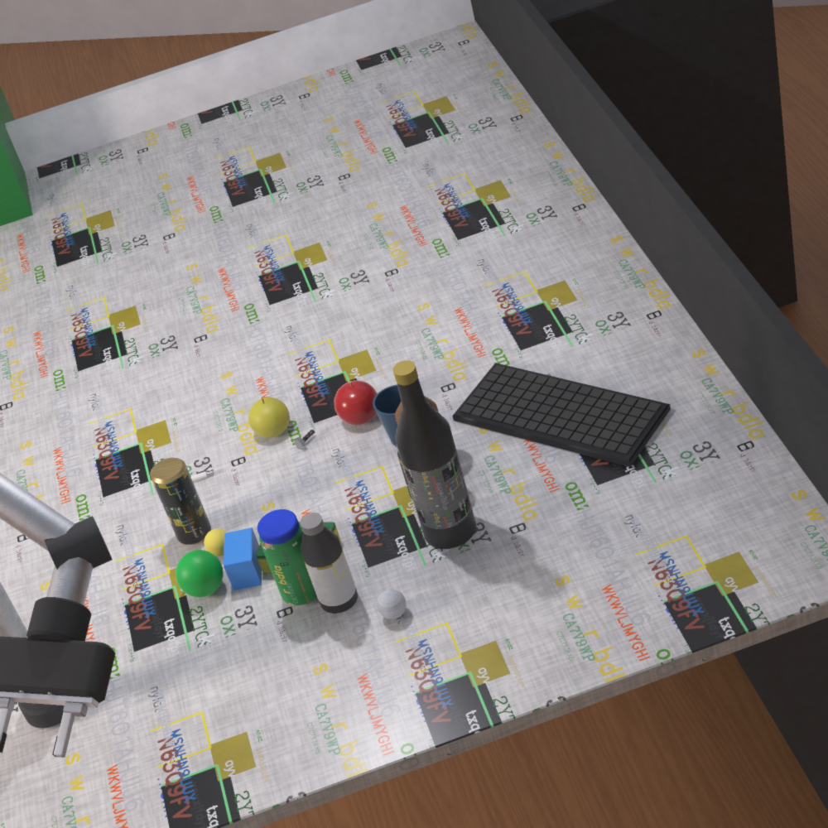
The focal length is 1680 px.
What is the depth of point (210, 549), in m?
2.41
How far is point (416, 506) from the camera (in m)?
2.32
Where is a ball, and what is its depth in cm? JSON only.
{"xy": [215, 541], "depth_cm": 240.6}
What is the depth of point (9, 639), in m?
1.85
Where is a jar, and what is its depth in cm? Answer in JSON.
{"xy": [286, 556], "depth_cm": 225.3}
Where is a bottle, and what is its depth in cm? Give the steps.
Pixel: (431, 465)
Edges: (401, 462), (454, 446)
Size in pixels = √((454 - 401)² + (462 - 446)²) = 55 px
Actual size ≈ 7.4 cm
Depth = focal length · actual size / size in pixels = 1680 · 7.4 / 55 = 226.0 cm
